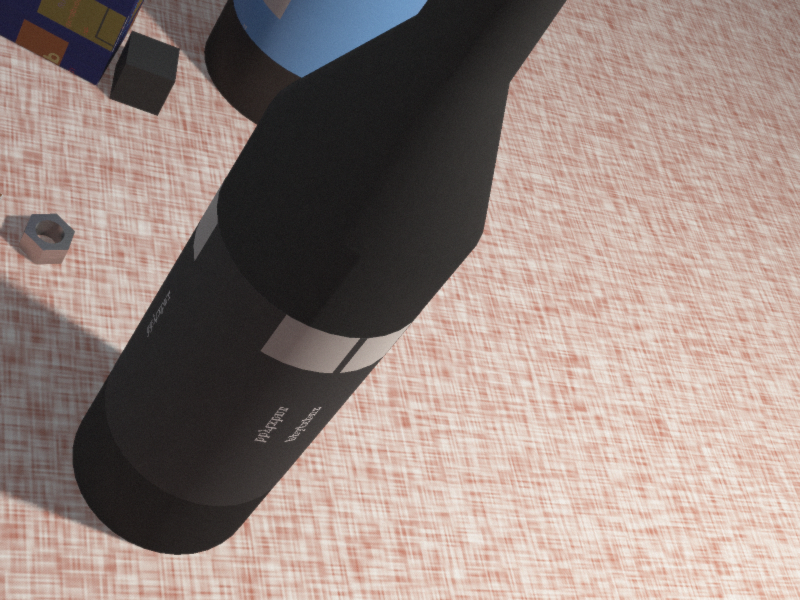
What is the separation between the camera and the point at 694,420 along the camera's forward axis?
0.702 meters

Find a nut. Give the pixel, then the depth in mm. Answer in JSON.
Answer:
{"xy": [50, 230], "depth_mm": 563}

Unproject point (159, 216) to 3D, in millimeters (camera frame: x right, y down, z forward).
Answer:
(-110, -38, 604)

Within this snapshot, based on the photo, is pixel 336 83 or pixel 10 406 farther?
pixel 10 406

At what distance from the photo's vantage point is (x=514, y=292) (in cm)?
69.3

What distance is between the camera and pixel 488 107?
0.363m

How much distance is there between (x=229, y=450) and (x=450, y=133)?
14.9cm

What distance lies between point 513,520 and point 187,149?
9.27 inches

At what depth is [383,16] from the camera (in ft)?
2.046

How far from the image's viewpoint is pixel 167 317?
1.429 ft

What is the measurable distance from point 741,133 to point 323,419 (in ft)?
1.806

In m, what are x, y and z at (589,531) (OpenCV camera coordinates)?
(0.089, 0.108, 0.617)

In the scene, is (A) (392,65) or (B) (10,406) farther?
(B) (10,406)

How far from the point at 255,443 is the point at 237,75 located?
271mm

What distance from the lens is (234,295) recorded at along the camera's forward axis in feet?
1.324

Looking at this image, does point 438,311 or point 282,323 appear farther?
point 438,311

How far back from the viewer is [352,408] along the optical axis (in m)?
0.591

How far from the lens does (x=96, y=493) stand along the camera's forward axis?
492 millimetres
